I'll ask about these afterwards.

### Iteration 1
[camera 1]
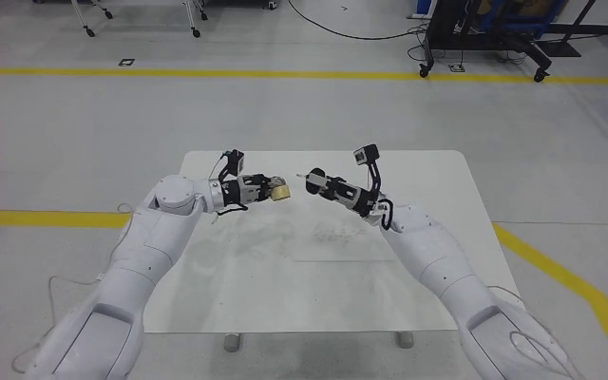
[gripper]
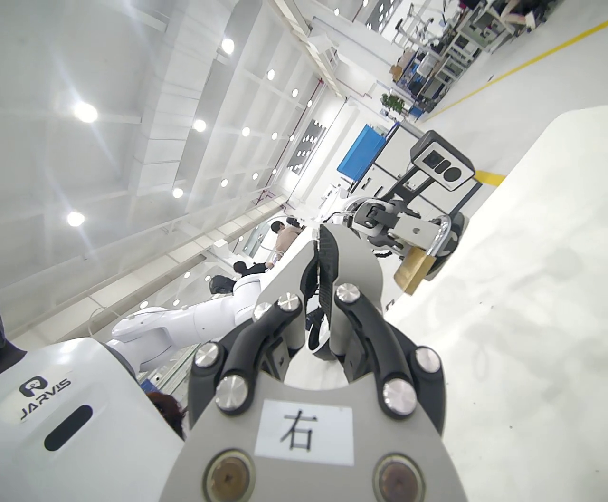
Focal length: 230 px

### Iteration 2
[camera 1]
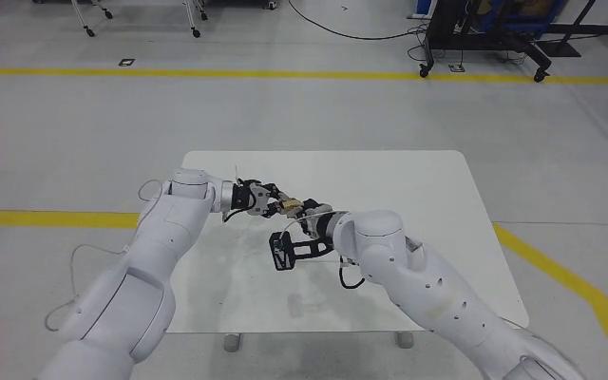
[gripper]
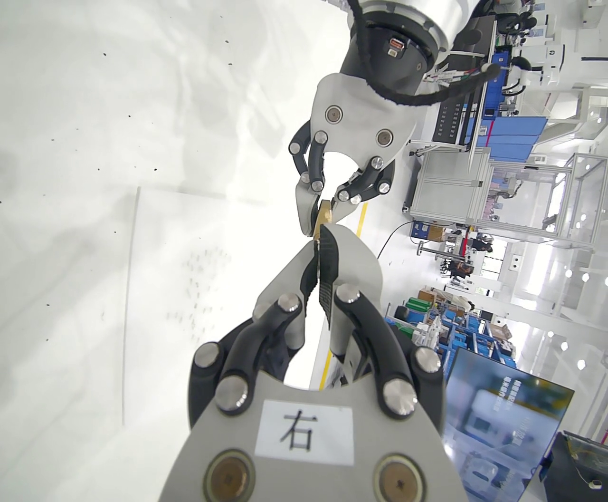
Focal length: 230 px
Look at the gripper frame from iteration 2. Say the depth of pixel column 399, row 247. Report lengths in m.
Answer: 3.32 m
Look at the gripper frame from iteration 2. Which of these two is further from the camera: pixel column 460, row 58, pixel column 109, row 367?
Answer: Pixel column 460, row 58
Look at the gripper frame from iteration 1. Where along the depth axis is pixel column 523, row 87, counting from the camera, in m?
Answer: 2.09 m
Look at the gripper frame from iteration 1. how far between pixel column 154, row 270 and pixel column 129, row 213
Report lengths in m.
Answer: 1.39 m
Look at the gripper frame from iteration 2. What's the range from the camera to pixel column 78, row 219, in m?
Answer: 0.19 m
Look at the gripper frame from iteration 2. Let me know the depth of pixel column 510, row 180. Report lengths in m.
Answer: 2.55 m
